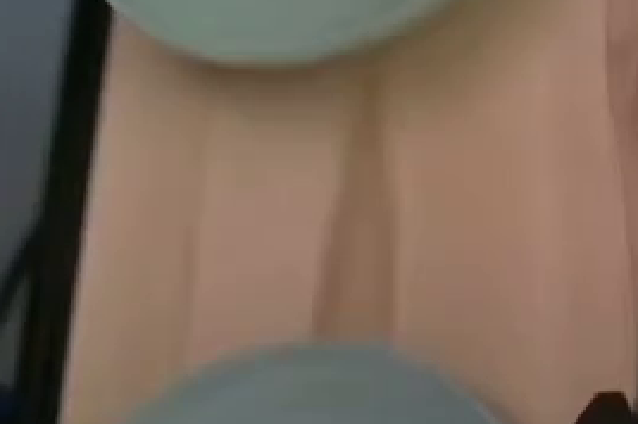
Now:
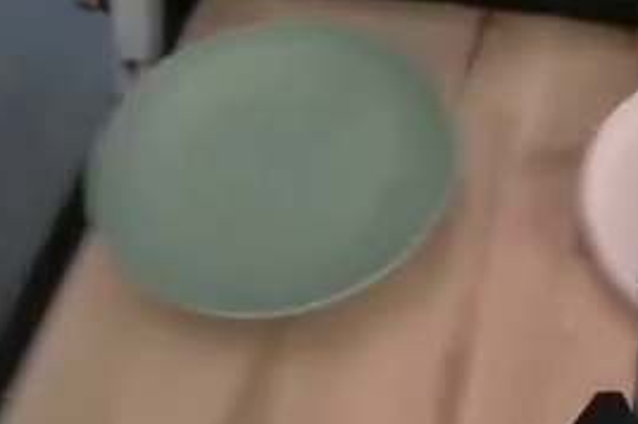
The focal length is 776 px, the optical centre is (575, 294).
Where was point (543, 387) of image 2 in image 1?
out of view
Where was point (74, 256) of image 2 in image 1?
[105, 55]
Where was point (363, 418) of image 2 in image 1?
[518, 155]
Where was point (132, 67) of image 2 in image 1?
out of view
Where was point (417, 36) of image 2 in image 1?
out of view
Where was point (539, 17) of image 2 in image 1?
out of view
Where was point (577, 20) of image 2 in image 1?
out of view
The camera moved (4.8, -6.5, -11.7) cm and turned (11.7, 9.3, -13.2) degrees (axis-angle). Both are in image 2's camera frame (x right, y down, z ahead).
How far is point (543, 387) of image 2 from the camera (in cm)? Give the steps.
In image 1: out of view, so can't triangulate
Depth ≈ 40.6 cm
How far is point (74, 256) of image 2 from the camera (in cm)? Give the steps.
In image 1: (105, 55)
Lens distortion: small
Without the rotation = (105, 55) rotated by (-11.7, -9.3, 13.2) degrees = (4, 83)
Parallax in y = 83 - 256 = -173 px
Pixels from centre = 83 - 294 = -211 px
Depth = (focal length × move down - pixels from centre × move ahead) / parallax = (776 × (-6.5) - (-211) × (-11.7)) / (-173) = (-5044 - 2468.7) / (-173) = -7512.7 / (-173) = 43.4 cm
